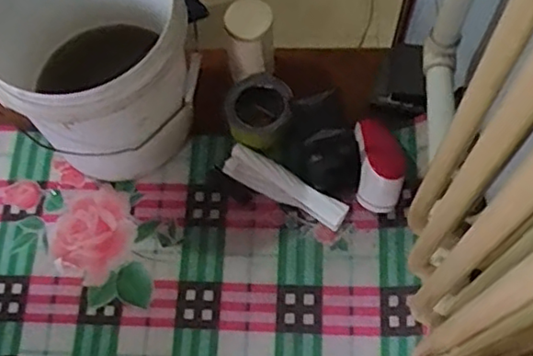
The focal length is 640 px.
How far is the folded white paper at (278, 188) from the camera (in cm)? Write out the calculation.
Endpoints: (230, 157), (345, 221)
Real size ≈ 19.2 cm
Apparent size = √((345 − 230)² + (221 − 157)²) = 132 px
Depth = focal length × real size / apparent size = 640 × 19.2 / 132 = 93.1 cm
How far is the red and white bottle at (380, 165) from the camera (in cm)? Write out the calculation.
Endpoints: (376, 119), (378, 214)
Real size ≈ 13.0 cm
Apparent size = √((378 − 376)² + (214 − 119)²) = 95 px
Depth = focal length × real size / apparent size = 640 × 13.0 / 95 = 87.6 cm
